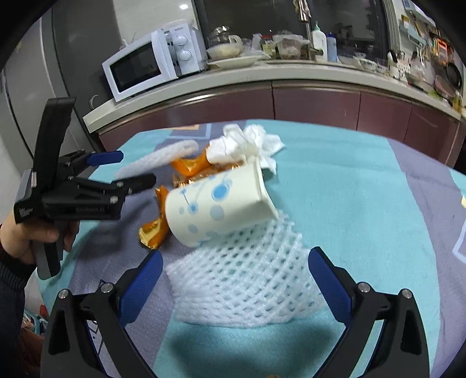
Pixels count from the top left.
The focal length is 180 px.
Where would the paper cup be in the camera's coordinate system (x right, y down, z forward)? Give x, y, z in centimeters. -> [-0.3, 0.0, 10.6]
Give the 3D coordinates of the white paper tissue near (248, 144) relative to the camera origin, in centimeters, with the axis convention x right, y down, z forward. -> [1.4, -5.7, 17.3]
